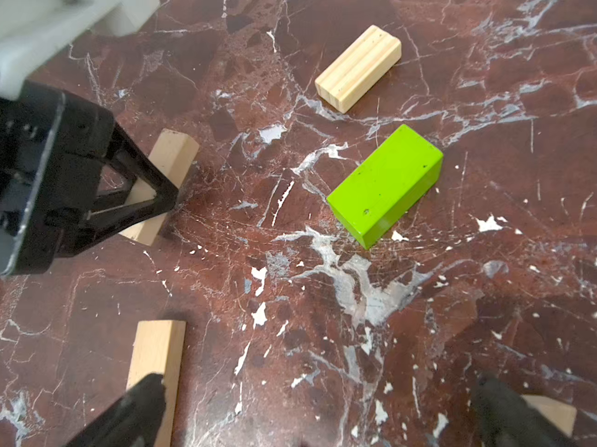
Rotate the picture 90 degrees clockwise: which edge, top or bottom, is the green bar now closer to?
bottom
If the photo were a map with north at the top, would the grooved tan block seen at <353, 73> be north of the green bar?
yes
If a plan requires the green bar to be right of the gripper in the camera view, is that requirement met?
yes
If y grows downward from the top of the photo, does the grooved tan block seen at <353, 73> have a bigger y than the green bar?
no
